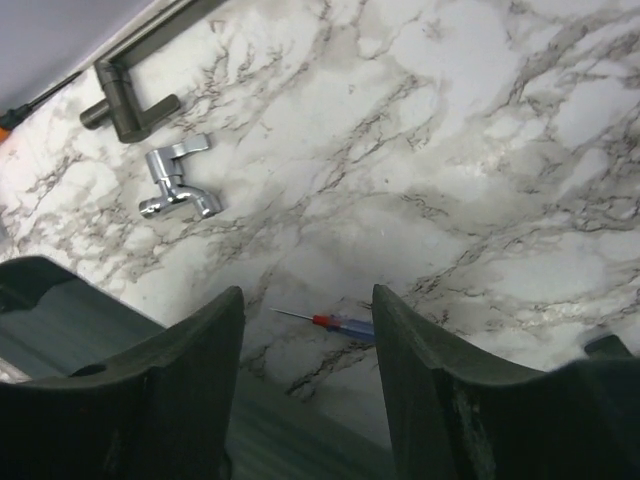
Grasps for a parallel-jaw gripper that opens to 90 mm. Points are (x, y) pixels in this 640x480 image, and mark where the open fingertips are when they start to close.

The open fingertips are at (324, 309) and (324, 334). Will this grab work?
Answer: Yes

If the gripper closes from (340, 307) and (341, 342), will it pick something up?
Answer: Yes

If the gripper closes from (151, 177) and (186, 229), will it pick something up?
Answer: Yes

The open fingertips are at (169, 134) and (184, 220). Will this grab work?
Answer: Yes

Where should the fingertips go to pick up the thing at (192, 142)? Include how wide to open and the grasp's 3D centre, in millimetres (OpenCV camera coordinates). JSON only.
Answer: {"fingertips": [[178, 132], [179, 220]], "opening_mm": 88, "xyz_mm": [-145, -66, 392]}

